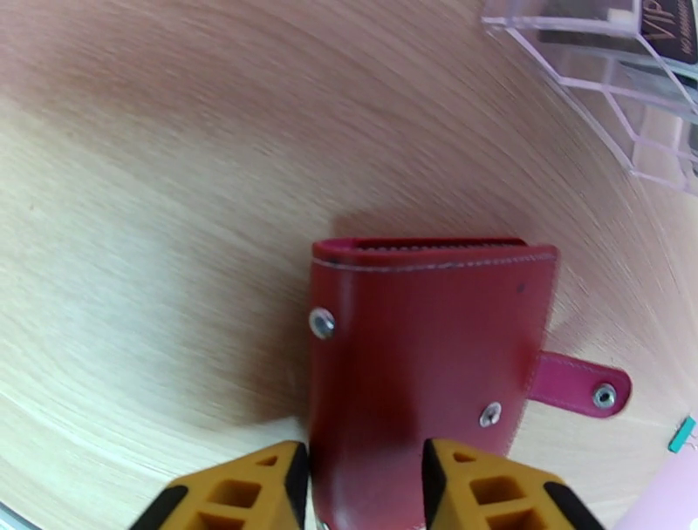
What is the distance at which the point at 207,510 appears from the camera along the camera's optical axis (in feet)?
0.179

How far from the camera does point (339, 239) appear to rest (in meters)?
0.091

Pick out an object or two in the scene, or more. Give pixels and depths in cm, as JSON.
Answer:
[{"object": "card holder", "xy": [436, 349], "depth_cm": 8.7}]

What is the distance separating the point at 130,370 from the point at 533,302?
0.391 ft

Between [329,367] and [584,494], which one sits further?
[584,494]

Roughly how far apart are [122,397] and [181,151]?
72 millimetres

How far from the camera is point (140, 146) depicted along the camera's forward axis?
0.232ft

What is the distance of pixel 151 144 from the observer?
7.2 cm

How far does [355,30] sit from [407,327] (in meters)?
0.075

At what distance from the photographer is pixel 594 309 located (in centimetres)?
13.4

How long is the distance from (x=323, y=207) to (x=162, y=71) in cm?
5.5

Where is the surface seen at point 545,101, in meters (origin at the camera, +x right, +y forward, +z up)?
(0.061, 0.099, 0.057)

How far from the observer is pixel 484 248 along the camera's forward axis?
0.088 meters

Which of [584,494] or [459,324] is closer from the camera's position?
[459,324]

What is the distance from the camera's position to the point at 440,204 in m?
0.098

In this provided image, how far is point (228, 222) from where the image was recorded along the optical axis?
8.3 centimetres

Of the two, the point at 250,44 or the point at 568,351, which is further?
the point at 568,351

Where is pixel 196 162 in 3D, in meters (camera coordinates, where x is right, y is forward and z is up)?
(-0.038, 0.076, 0.026)
